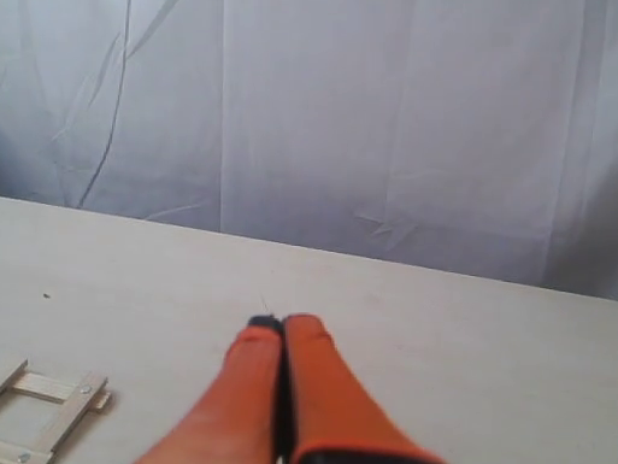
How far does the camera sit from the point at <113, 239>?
747 millimetres

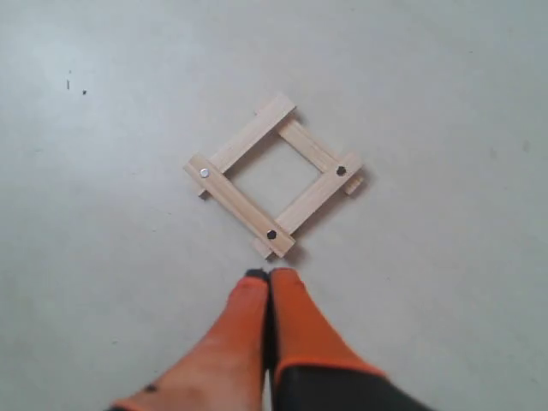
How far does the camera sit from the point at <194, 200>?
345 millimetres

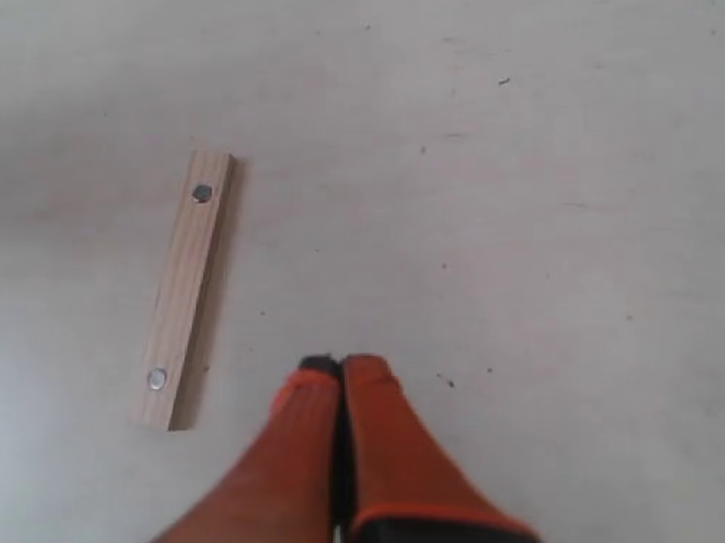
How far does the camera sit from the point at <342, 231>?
276 millimetres

